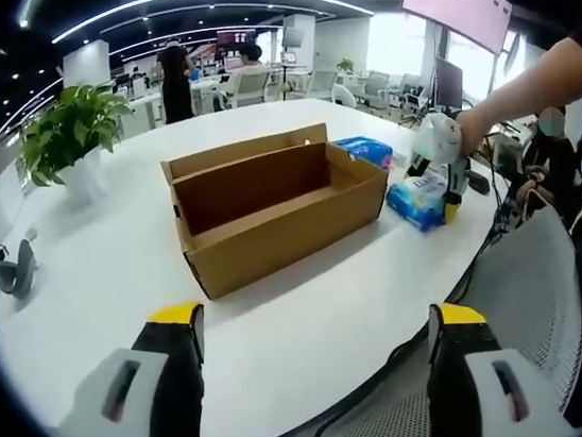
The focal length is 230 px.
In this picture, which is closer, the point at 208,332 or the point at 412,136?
the point at 208,332

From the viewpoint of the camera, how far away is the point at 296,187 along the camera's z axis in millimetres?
412

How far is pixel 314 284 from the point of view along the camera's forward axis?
27.2 cm

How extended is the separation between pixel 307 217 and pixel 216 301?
0.153 meters

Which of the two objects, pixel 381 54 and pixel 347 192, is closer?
pixel 347 192

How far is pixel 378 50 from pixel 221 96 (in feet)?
13.435

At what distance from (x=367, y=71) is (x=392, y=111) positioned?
1001 millimetres

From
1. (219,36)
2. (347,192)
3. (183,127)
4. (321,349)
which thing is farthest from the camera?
(219,36)

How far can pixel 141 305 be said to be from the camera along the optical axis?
0.238 metres

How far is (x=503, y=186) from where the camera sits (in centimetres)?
45.3

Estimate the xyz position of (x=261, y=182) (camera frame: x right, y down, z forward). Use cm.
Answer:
(-4.9, -6.0, 37.1)

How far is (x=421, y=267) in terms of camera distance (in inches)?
10.98

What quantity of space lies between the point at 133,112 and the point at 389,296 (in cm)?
329.2

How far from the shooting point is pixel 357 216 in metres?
0.317

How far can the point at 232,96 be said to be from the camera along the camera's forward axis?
219.3 centimetres

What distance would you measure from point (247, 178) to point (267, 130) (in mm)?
437

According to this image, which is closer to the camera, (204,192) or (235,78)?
(204,192)

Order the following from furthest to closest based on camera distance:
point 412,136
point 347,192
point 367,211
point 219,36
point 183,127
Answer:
point 219,36, point 183,127, point 412,136, point 367,211, point 347,192

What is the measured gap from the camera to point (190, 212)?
0.328 metres

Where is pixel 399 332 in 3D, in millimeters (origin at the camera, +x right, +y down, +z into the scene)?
(121, 132, 211)

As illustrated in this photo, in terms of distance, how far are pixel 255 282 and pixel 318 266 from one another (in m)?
0.085

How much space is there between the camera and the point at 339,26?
435.3 centimetres

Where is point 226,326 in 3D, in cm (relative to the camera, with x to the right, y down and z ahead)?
(-7.5, 12.3, 22.8)
